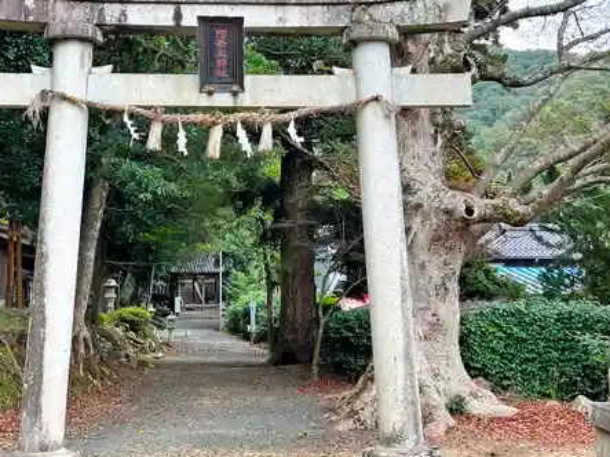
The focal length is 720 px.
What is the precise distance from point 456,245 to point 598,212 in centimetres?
452

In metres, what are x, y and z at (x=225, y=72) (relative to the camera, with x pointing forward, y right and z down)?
(7.81, -0.88, -1.73)

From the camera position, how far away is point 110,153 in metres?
12.4

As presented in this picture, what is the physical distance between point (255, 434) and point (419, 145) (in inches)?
197

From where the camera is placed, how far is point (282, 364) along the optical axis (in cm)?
1890

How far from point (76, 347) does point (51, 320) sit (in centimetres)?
722

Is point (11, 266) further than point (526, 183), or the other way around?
point (11, 266)

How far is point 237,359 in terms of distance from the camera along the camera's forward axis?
22.4 m

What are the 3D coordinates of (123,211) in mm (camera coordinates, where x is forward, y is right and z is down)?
(15696, -4047, -381)

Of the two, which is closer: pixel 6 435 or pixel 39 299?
pixel 39 299

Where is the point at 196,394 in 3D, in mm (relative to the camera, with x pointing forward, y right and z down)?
(14864, -2252, 3411)

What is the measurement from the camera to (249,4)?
801 centimetres

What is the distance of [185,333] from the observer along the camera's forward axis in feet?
119

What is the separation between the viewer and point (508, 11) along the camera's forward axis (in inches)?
507

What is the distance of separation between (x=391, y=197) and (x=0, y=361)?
24.2 ft

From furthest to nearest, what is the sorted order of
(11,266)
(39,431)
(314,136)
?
(11,266) > (314,136) > (39,431)

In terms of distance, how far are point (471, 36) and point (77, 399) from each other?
30.7ft

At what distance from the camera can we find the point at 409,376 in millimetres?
7729

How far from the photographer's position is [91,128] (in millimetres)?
12253

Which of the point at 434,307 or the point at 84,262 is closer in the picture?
the point at 434,307

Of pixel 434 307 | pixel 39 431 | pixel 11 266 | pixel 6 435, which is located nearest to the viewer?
pixel 39 431

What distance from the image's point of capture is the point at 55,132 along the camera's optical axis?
751cm

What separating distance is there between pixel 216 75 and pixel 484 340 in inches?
294
